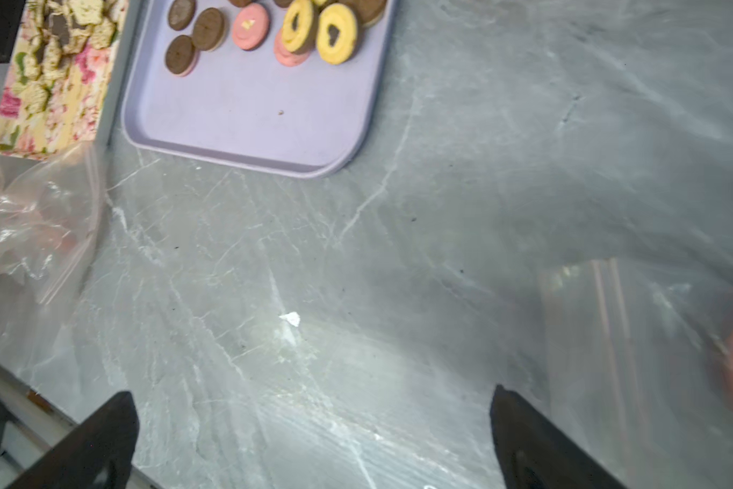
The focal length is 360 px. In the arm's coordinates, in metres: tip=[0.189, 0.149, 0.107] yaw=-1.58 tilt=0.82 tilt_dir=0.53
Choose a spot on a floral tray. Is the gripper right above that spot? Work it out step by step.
Floral tray: pixel (63, 57)
Spot straight below the gripper: (412, 355)
Error right in the image ≈ -0.346 m
Error up in the image ≈ 0.250 m
Image right, in the arm's axes = (cos(yaw), sin(yaw)) = (cos(-1.58), sin(-1.58)) = (-0.009, -1.000)
Image up, in the arm's axes = (-sin(yaw), cos(yaw)) = (1.000, -0.009)
Move = error right · image right + error up · image up = -0.346 · (-0.009, -1.000) + 0.250 · (1.000, -0.009) = (0.253, 0.344) m
New position = tip + move = (0.189, 0.149) + (0.253, 0.344) = (0.442, 0.493) m
Length of the move = √(0.253² + 0.344²) = 0.427 m
Lined up (within 0.02 m)? 0.427 ≥ 0.02, so no
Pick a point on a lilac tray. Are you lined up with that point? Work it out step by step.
Lilac tray: pixel (252, 113)
Spot straight below the gripper: (412, 355)
Error right in the image ≈ -0.102 m
Error up in the image ≈ 0.141 m
Image right, in the arm's axes = (cos(yaw), sin(yaw)) = (cos(-1.58), sin(-1.58)) = (-0.009, -1.000)
Image up, in the arm's axes = (-sin(yaw), cos(yaw)) = (1.000, -0.009)
Move = error right · image right + error up · image up = -0.102 · (-0.009, -1.000) + 0.141 · (1.000, -0.009) = (0.142, 0.101) m
New position = tip + move = (0.189, 0.149) + (0.142, 0.101) = (0.331, 0.250) m
Length of the move = √(0.142² + 0.101²) = 0.174 m
Lined up (within 0.02 m)? 0.174 ≥ 0.02, so no
